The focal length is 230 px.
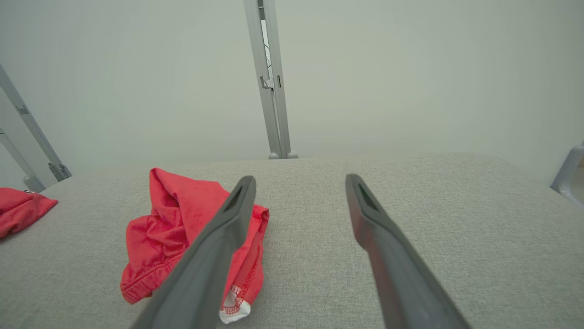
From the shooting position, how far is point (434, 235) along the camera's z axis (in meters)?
0.279

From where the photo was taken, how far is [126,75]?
28.97 inches

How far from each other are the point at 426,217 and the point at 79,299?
0.442 meters

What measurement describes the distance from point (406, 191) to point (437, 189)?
4.9cm

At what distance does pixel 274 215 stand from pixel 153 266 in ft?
0.550

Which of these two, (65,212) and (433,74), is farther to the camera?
(433,74)

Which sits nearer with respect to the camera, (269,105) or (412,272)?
(412,272)

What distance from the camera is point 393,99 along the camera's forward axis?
0.680m

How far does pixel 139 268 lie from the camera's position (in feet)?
0.625

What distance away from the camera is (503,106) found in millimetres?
651

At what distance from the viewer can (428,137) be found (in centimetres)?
72.4

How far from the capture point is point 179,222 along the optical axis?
0.726 ft

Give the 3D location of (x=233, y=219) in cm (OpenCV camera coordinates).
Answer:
(-2.1, 2.0, 8.2)

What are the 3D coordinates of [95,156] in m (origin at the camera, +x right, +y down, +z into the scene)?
(-0.829, -0.034, 0.927)

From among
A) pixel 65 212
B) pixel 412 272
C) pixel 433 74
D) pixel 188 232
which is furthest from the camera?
pixel 433 74

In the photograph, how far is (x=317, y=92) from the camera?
696 mm

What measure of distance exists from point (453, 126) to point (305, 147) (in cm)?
47.2

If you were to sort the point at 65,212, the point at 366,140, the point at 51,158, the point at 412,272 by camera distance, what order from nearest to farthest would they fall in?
the point at 412,272 < the point at 65,212 < the point at 366,140 < the point at 51,158

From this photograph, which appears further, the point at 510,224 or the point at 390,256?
the point at 510,224

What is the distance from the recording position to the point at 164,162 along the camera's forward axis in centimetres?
89.4

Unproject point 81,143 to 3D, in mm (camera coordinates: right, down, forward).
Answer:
(-870, -86, 901)

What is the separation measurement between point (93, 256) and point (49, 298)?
62mm

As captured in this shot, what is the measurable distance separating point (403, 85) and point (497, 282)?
0.571 meters
